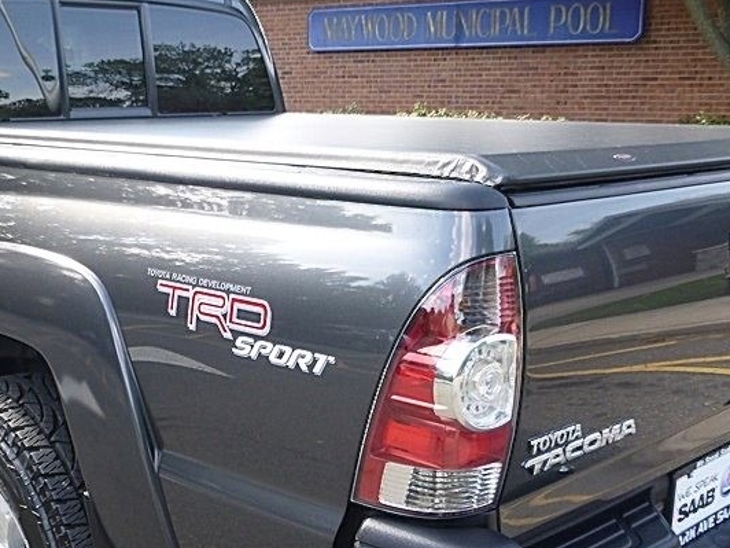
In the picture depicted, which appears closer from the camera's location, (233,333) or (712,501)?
(233,333)

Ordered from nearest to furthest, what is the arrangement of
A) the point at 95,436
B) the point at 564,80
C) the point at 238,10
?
the point at 95,436 → the point at 238,10 → the point at 564,80

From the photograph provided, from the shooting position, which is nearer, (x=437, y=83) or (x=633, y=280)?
(x=633, y=280)

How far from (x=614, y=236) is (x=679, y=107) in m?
11.9

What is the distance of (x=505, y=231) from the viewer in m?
1.76

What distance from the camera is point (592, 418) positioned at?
1969 millimetres

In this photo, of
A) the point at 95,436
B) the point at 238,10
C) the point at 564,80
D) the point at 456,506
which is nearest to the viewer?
the point at 456,506

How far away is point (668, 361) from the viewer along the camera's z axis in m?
2.14

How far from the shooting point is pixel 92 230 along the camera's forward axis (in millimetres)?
2207

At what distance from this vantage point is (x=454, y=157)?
6.08 ft

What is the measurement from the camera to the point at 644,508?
220 centimetres

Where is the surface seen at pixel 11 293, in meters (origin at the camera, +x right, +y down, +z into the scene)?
(-0.79, 0.04, 2.30)

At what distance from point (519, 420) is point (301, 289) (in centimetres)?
43

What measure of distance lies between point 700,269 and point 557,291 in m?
0.47

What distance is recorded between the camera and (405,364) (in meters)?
1.73

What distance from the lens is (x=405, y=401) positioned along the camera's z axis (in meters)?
1.74

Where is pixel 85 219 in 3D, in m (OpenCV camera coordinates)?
(-0.60, -0.12, 2.24)

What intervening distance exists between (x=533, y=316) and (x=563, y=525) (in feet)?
1.54

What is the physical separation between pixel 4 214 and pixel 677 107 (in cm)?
1188

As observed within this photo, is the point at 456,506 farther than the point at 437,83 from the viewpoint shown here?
No

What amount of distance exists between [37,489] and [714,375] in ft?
4.76

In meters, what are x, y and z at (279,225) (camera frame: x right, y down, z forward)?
(-0.16, -0.09, 1.91)

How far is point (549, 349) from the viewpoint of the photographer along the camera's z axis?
1828 millimetres
